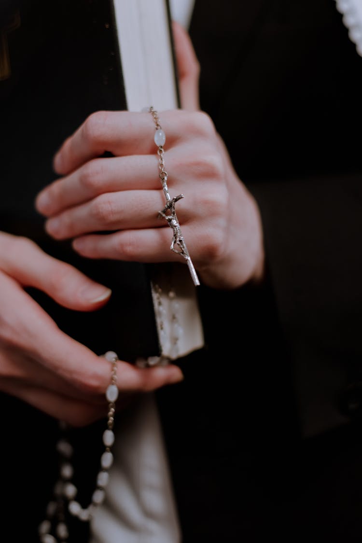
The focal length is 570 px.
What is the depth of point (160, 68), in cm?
32.2
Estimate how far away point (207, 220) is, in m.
0.308
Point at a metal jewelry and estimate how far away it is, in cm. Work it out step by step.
Pixel: (171, 202)
Edges: (151, 105), (193, 283)
Apparent span = √((193 − 151)² + (283 − 105)²) = 183 px
Real span ≈ 9.3 cm
Distance = focal length × real span ÷ apparent span = 570 × 9.3 ÷ 183 = 29.0 cm
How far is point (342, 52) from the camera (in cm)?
42.4
